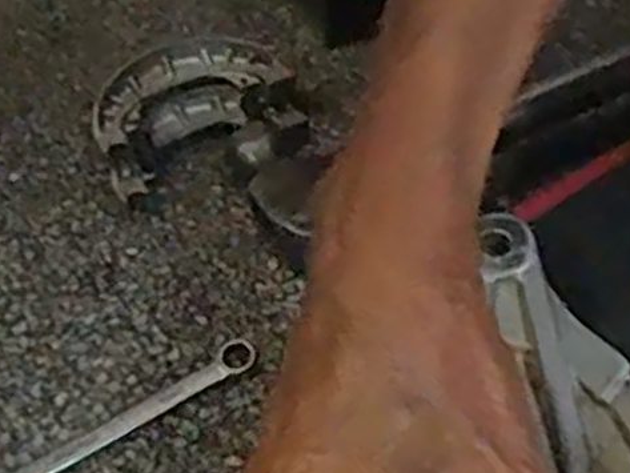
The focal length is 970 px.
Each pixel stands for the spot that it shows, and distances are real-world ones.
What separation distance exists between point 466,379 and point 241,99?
0.297 meters

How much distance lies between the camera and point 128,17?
0.574 metres

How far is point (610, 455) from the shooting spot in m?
0.312

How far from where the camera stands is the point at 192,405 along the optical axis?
386mm

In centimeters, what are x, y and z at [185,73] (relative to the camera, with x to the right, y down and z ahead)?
(-6.4, -8.1, 47.5)

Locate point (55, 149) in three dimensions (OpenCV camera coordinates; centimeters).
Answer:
(-13.5, -4.5, 49.4)

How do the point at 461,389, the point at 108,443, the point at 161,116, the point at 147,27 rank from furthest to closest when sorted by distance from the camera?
the point at 147,27 > the point at 161,116 > the point at 108,443 > the point at 461,389

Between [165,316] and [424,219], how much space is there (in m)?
0.212

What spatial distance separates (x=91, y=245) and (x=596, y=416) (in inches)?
9.38

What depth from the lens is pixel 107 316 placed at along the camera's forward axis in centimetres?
41.7

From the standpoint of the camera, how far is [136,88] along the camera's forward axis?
0.462 metres

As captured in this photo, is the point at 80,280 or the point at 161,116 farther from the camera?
the point at 161,116

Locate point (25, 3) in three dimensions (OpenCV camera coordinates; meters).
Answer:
(-0.178, -0.144, 0.583)

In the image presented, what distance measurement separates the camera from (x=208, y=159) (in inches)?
18.69

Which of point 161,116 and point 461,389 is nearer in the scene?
point 461,389

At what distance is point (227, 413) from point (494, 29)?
19.8 cm

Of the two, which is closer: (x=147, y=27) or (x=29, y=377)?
(x=29, y=377)

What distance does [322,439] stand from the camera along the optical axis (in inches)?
8.41

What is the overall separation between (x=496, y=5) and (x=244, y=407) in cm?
19.9

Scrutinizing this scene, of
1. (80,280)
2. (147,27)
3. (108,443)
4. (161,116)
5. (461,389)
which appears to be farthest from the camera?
(147,27)

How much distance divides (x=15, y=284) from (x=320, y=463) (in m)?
0.261

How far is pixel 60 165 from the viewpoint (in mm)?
485

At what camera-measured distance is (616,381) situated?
1.059ft
